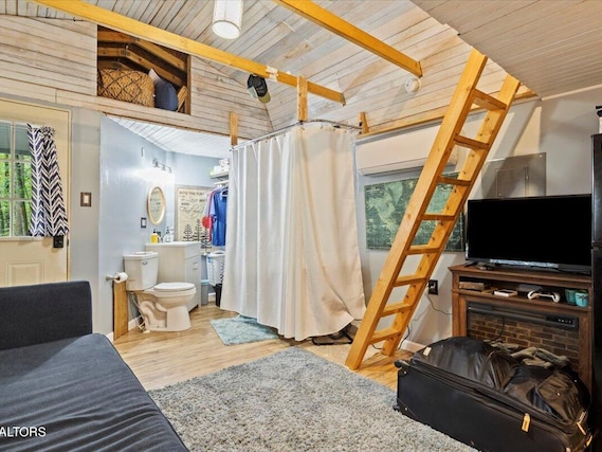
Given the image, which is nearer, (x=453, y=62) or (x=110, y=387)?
(x=110, y=387)

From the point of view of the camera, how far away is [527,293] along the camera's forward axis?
7.46 feet

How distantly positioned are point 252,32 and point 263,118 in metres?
1.25

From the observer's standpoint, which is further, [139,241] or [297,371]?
[139,241]

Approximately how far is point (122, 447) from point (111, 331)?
2707 mm

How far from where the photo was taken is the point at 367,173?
130 inches

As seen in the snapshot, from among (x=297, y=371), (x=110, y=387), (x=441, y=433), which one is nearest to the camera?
(x=110, y=387)

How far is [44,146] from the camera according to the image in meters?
2.75

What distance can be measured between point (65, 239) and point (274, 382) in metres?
2.22

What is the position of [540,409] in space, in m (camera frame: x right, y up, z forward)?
(1.09, -0.84, 1.57)

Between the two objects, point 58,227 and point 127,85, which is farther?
point 127,85

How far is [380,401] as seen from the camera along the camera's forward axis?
84.1 inches

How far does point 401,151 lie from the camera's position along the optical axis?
2959mm

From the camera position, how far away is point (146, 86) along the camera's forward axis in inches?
137

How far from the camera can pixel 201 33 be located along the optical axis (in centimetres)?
328

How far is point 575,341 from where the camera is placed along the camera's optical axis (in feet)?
6.82

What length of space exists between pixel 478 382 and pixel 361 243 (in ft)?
6.37

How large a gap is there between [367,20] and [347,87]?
755mm

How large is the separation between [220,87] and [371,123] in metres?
1.87

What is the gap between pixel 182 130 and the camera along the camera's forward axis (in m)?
3.73

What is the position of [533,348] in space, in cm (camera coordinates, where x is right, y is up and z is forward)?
(139, -74, 205)

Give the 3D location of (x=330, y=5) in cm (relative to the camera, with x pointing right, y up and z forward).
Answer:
(23, 175, 265)

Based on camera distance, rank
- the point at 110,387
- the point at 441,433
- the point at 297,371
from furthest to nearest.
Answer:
the point at 297,371
the point at 441,433
the point at 110,387
